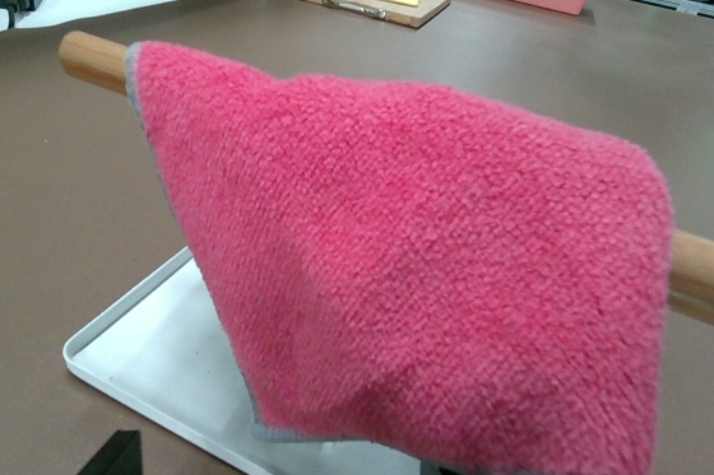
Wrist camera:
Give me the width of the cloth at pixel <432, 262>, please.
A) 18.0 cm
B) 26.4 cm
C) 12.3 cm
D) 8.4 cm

C

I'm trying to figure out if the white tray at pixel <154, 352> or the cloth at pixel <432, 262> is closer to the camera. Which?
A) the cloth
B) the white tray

A

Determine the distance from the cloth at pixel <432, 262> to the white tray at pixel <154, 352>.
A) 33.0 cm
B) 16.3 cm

B

